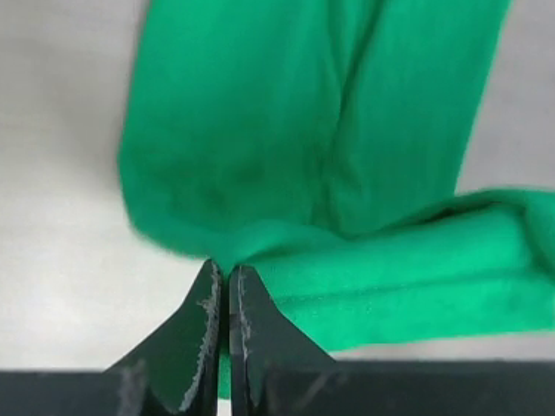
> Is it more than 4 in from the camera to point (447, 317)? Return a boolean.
True
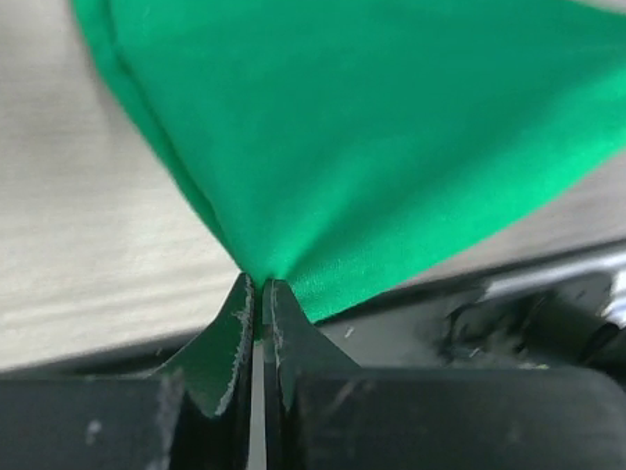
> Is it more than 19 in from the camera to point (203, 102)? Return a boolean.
False
